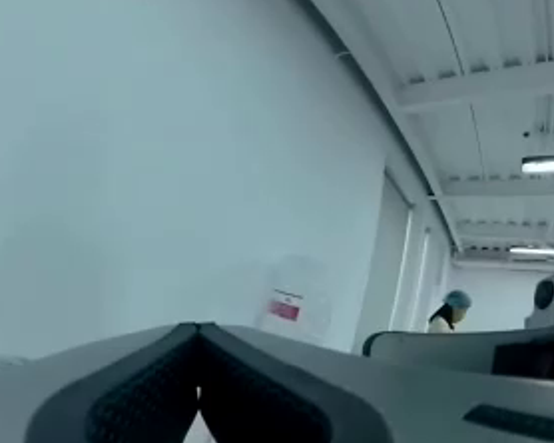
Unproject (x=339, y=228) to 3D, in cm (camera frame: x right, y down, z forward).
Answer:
(37.6, 4.4, 186.3)

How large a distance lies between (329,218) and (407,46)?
4.404 ft

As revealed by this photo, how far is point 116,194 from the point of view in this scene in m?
0.787

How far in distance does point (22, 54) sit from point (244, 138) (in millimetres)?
852

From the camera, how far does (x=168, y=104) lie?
90.5 cm

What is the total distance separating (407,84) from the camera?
2.245 m

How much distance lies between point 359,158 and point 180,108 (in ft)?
4.737

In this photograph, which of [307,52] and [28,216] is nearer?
[28,216]

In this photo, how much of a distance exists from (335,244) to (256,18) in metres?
1.302

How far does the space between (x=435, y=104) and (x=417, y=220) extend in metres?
1.970

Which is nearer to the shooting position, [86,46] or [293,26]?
[86,46]

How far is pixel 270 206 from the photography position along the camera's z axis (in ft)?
4.378

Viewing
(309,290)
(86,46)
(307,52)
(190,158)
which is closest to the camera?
(86,46)

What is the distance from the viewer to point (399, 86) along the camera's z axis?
2267 mm

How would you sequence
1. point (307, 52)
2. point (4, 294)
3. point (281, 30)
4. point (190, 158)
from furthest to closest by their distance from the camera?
1. point (307, 52)
2. point (281, 30)
3. point (190, 158)
4. point (4, 294)

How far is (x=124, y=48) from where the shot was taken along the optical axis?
76.2 cm

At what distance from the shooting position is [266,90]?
129.5cm

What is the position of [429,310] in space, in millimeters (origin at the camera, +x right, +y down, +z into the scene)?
(2279, 1328, 4482)

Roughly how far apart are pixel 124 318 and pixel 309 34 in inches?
67.96

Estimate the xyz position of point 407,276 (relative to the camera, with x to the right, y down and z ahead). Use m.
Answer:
(1.549, 0.659, 3.637)

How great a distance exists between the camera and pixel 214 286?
110.9 cm

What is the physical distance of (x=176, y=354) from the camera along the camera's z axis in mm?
94

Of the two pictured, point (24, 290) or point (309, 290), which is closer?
point (24, 290)
